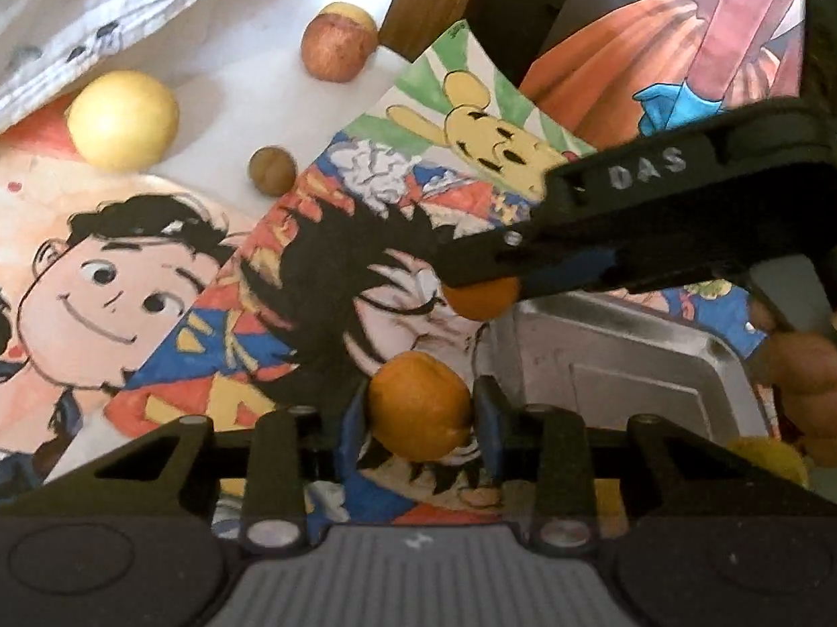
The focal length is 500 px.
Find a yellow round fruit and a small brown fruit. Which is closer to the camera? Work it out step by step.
Yellow round fruit: at (121, 130), depth ≈ 20.5 cm
Small brown fruit: at (273, 170), depth ≈ 25.7 cm
Compare the depths: 20.5 < 25.7
Answer: yellow round fruit
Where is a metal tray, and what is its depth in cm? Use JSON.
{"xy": [617, 359], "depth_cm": 27.3}
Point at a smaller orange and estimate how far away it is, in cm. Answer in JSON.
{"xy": [478, 301], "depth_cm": 18.1}
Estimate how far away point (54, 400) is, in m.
0.13
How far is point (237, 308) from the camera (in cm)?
20.0
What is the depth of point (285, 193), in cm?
27.0
